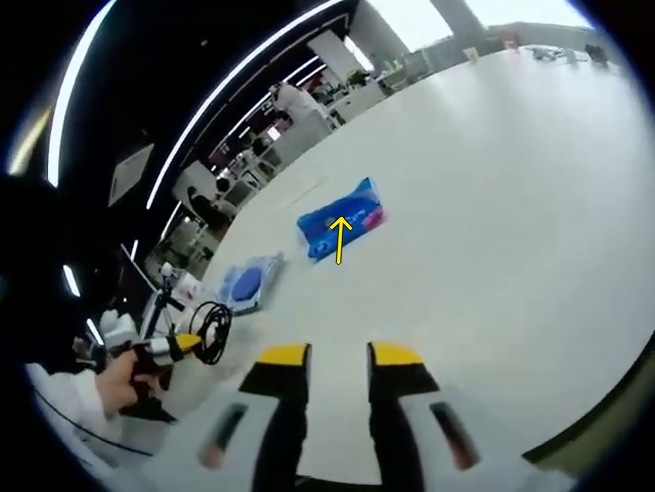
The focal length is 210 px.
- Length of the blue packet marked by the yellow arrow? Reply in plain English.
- Measured end to end, the blue packet marked by the yellow arrow is approximately 12.9 cm.
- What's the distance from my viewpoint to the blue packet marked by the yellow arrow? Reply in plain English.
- The z-distance from the camera to the blue packet marked by the yellow arrow is 32.0 cm.
